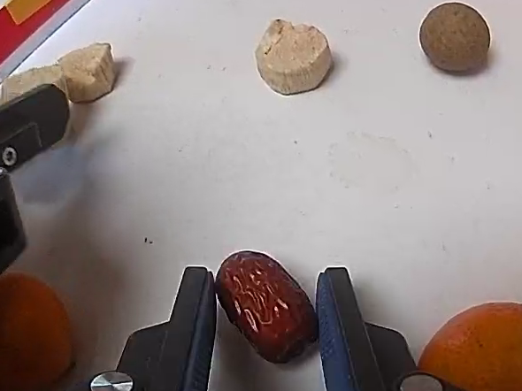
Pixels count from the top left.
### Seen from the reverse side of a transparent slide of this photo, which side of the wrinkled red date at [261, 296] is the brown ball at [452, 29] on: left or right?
left

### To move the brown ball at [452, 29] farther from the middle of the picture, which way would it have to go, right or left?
right

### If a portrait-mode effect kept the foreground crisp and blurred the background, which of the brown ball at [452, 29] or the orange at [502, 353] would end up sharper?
the orange

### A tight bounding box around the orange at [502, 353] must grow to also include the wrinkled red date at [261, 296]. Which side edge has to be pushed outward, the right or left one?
left

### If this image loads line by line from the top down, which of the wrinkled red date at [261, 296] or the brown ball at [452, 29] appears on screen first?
the brown ball

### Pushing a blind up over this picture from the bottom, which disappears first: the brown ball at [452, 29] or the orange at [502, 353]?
the orange

